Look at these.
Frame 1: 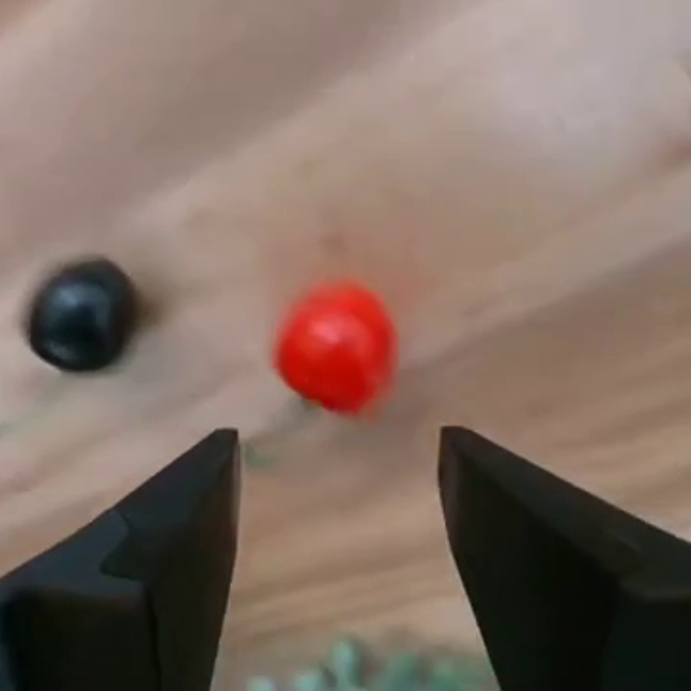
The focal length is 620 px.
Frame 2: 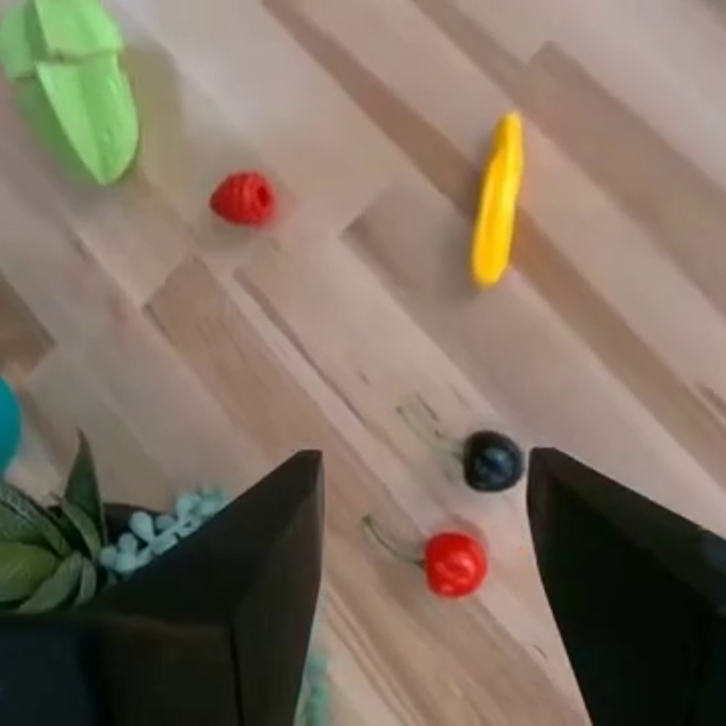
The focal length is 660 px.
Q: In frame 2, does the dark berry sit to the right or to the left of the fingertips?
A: Right.
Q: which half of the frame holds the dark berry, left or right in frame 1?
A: Left.
